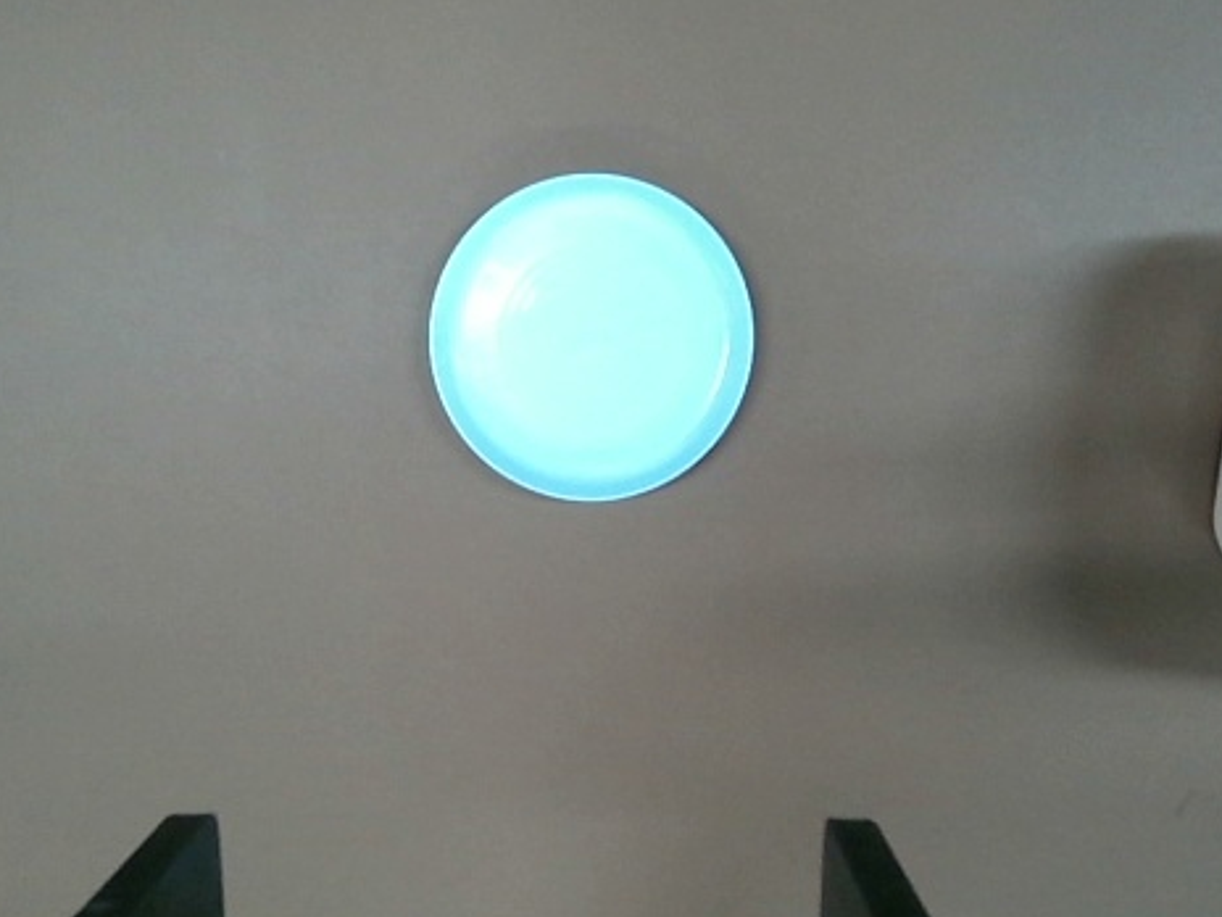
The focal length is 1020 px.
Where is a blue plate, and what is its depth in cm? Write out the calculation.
Location: (591, 309)
Opposite edges: (591, 175), (591, 499)
Apparent size = 499 - 175 = 324 px
True size ≈ 18.4 cm
Depth = focal length * true size / apparent size = 1020 * 18.4 / 324 = 57.9 cm
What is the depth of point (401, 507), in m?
0.620
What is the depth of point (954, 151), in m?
0.575
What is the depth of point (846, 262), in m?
0.587
